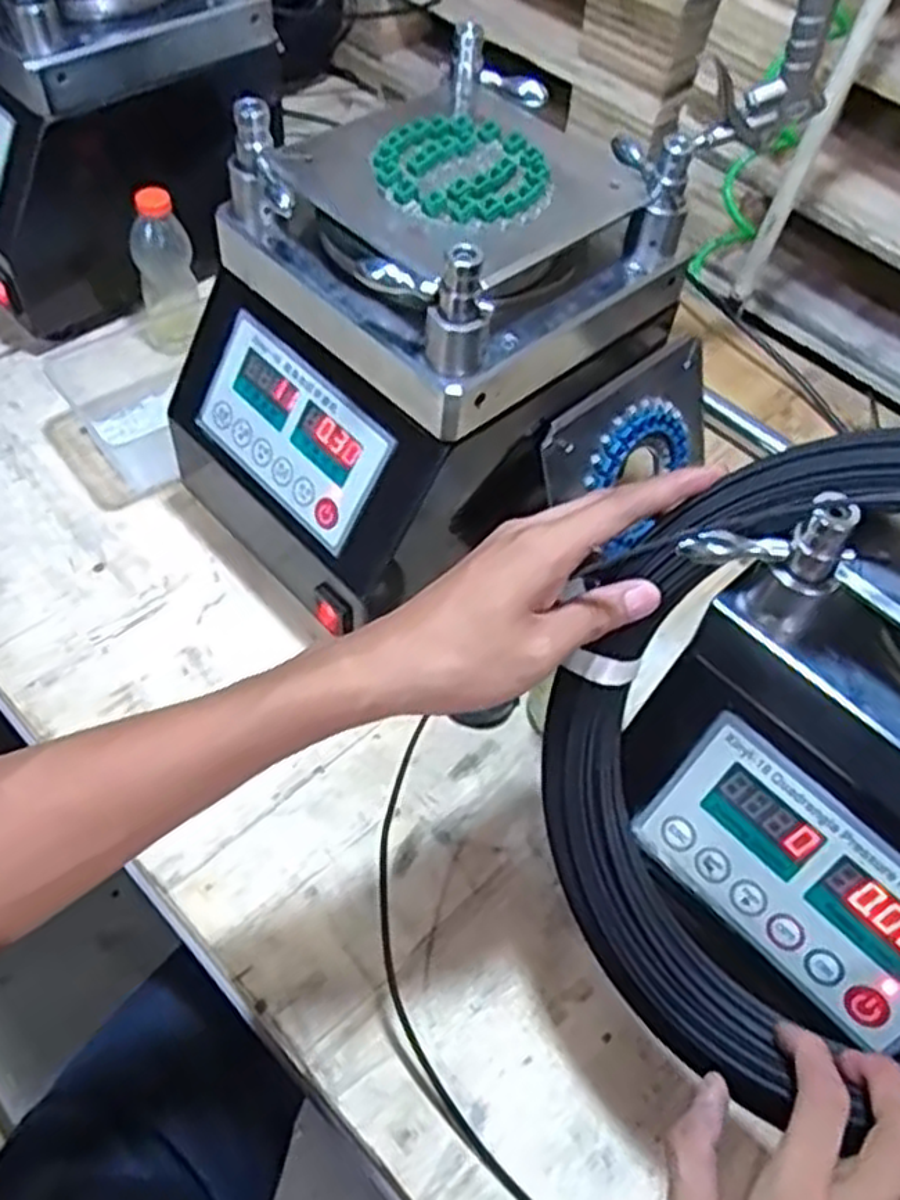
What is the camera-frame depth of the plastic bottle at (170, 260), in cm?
76.9
